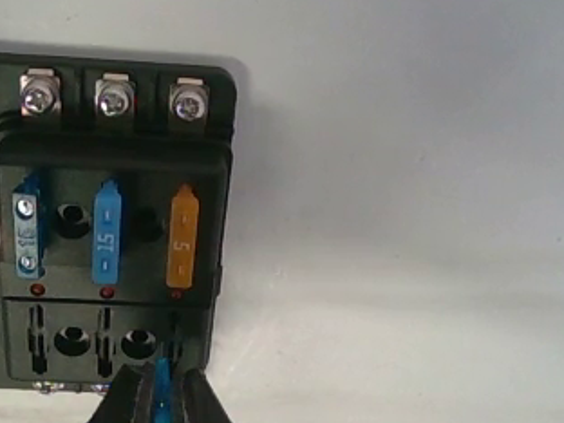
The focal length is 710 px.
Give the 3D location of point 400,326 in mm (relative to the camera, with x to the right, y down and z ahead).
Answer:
(31, 31, 193)

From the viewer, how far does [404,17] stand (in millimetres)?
158

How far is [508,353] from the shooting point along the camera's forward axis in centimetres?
20.2

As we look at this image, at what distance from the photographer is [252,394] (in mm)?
195

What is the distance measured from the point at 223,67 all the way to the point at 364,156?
0.039m

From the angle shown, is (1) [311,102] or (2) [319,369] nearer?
(1) [311,102]

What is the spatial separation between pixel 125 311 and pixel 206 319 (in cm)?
1.8

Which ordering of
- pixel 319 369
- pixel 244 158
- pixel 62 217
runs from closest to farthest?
pixel 62 217 < pixel 244 158 < pixel 319 369

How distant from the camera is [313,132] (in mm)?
166

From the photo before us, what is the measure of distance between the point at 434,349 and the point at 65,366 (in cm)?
10.0

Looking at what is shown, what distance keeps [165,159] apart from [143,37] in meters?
0.027

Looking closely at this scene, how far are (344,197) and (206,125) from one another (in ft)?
0.128

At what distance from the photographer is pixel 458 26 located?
0.527ft

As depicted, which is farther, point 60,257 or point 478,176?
point 478,176

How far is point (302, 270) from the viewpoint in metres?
0.181

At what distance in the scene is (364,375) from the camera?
0.198 metres

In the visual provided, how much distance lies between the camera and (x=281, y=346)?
7.47 inches

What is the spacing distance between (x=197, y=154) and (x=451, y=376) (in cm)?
10.2

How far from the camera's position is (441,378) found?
0.664 feet

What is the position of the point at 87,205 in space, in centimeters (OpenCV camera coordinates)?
(-4.0, -0.1, 14.2)

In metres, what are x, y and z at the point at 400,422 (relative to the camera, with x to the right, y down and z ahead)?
(0.034, 0.061, 0.207)

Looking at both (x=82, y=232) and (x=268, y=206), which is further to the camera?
(x=268, y=206)

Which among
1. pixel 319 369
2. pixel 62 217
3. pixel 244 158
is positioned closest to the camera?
pixel 62 217
